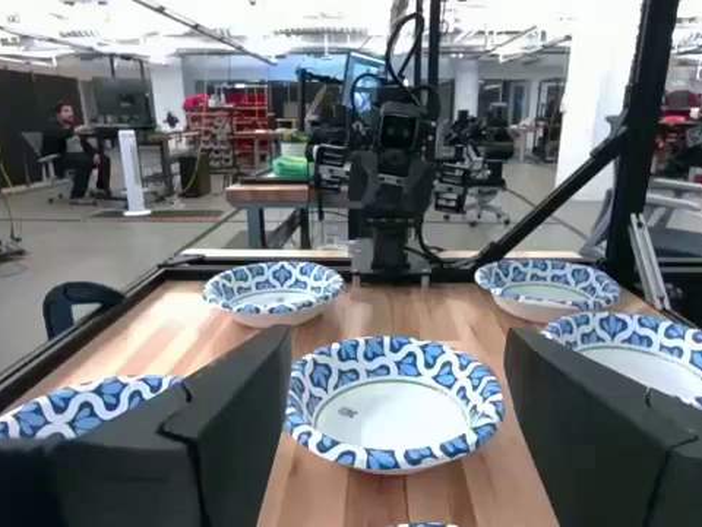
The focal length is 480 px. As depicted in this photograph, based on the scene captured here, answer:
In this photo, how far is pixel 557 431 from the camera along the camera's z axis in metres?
0.081

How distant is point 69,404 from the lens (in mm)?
389

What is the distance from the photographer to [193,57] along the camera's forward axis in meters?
5.078

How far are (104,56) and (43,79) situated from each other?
664 mm

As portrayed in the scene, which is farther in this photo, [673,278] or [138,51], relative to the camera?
[138,51]

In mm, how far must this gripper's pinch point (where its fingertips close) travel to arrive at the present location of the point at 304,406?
309

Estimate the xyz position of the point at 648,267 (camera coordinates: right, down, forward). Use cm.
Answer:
(43.9, 0.5, 68.2)

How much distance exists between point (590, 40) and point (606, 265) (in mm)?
4186

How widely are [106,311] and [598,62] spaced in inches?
179.68

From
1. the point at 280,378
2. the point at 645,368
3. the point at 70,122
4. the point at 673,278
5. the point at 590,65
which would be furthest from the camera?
the point at 70,122

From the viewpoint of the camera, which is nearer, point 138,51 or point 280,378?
point 280,378

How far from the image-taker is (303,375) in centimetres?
42.1

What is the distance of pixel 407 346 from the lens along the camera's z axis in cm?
46.9

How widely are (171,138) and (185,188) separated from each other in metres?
0.535

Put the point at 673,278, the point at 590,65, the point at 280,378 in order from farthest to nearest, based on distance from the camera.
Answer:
the point at 590,65, the point at 673,278, the point at 280,378

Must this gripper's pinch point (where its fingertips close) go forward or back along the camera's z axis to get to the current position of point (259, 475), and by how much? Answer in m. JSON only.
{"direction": "back", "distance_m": 0.024}

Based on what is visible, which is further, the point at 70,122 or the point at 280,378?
the point at 70,122

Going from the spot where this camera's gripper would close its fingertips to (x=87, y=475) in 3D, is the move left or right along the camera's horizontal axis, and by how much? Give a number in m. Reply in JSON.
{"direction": "left", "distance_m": 0.036}

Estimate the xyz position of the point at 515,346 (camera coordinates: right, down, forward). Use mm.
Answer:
(35, 18, 100)

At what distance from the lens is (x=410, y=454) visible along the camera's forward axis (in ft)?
1.028

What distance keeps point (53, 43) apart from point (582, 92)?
207.90 inches

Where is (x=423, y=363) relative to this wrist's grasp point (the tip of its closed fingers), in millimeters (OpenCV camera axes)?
(57, 78, 350)

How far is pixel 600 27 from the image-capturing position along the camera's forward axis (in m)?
3.972

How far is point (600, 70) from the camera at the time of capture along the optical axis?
402.6cm

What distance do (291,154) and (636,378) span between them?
2078 mm

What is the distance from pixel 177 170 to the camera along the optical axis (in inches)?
208.46

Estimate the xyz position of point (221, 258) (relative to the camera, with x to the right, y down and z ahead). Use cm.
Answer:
(-22.8, -0.9, 84.5)
